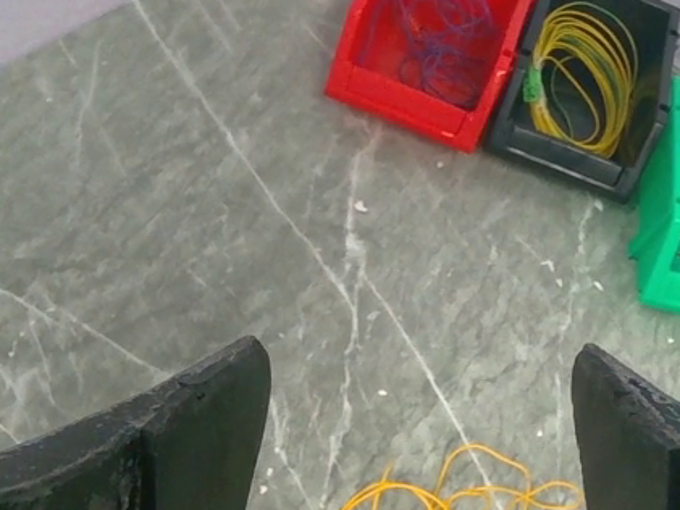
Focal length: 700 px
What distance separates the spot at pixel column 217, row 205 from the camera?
504 millimeters

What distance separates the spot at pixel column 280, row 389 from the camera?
446 millimeters

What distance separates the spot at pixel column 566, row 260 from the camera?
515 millimeters

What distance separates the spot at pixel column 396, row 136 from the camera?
553 millimeters

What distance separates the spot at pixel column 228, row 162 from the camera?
523 millimeters

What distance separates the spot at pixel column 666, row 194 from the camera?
476 millimeters

